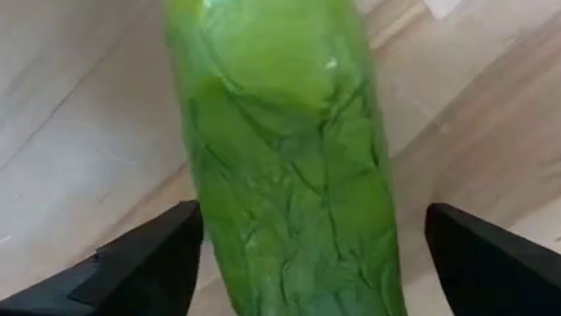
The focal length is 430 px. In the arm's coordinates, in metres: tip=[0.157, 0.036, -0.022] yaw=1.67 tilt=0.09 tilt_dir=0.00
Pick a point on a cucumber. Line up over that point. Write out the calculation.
Cucumber: pixel (293, 157)
Going straight down, the gripper lands at: (326, 222)
Gap right in the picture ≈ -0.008 m
Gap up in the picture ≈ 0.027 m
Picture right, in the arm's axes = (cos(yaw), sin(yaw)) = (cos(1.67), sin(1.67)) = (-0.099, 0.995)
Picture up, in the arm's axes = (-sin(yaw), cos(yaw)) = (-0.995, -0.099)
Move = gap right * picture right + gap up * picture up = -0.008 * (-0.099, 0.995) + 0.027 * (-0.995, -0.099) = (-0.026, -0.011) m
Goal = tip + move = (0.157, 0.036) + (-0.026, -0.011) = (0.131, 0.025) m
Length of the move = sqrt((-0.026)^2 + (-0.011)^2) = 0.028 m
Lined up before moving (within 0.02 m)? 0.028 >= 0.02, so no
